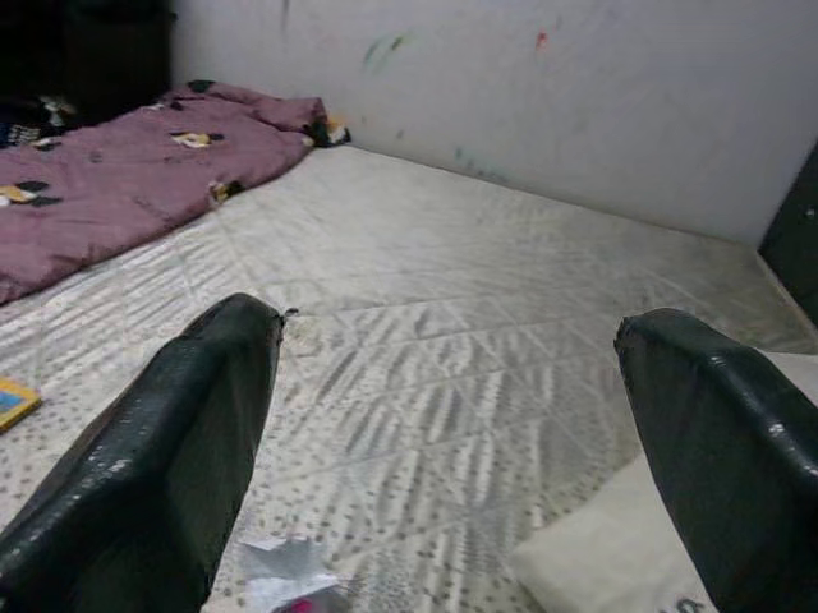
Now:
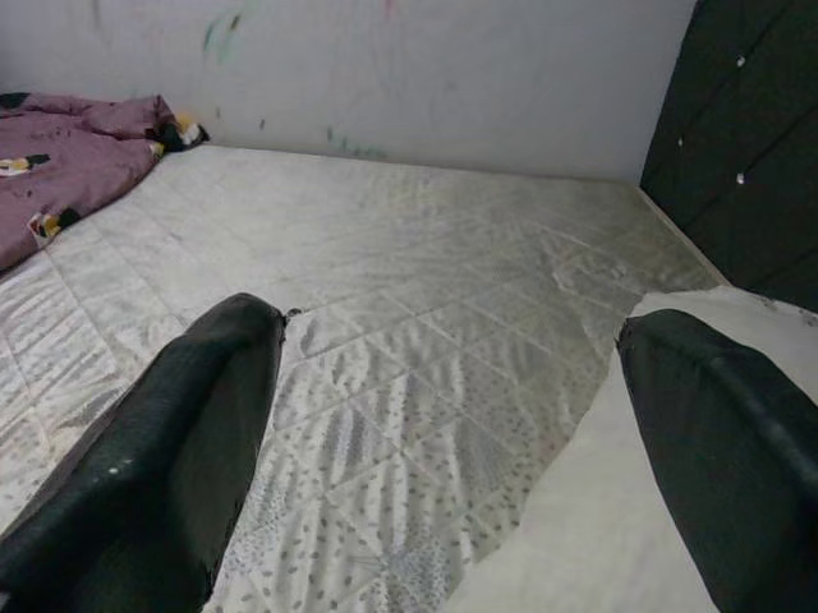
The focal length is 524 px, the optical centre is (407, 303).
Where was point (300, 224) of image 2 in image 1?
[423, 227]
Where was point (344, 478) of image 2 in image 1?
[439, 439]
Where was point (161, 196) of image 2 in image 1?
[308, 183]
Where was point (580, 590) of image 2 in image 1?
[641, 554]
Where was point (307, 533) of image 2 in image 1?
[405, 473]
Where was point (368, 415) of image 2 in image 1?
[466, 396]
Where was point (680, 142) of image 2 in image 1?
[810, 213]
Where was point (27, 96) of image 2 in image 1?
[212, 84]
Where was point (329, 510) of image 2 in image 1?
[424, 460]
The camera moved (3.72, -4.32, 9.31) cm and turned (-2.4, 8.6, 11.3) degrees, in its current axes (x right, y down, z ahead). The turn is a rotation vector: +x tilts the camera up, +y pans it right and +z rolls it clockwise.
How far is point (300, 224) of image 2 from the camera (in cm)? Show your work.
In image 1: (423, 227)
Lens distortion: small
Without the rotation = (423, 227) rotated by (2.4, -8.6, -11.3) degrees = (327, 210)
Parallax in x = 327 − 300 = 27 px
Pixels from centre = 327 − 407 = -80 px
Depth = (focal length × move right − pixels from centre × move ahead) / parallax = (524 × 3.72 − (-80) × 9.31) / 27 = (1949.28 − (-744.8)) / 27 = 2694.08 / 27 = 99.8 cm
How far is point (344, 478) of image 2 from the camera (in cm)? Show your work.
In image 1: (439, 439)
Lens distortion: small
Without the rotation = (439, 439) rotated by (2.4, -8.6, -11.3) degrees = (384, 415)
Parallax in y = 415 − 478 = -63 px
Pixels from centre = 415 − 303 = 112 px
Depth = (focal length × move down − pixels from centre × move ahead) / parallax = (524 × (-4.32) − 112 × 9.31) / (-63) = (-2263.68 − 1042.72) / (-63) = -3306.4 / (-63) = 52.5 cm
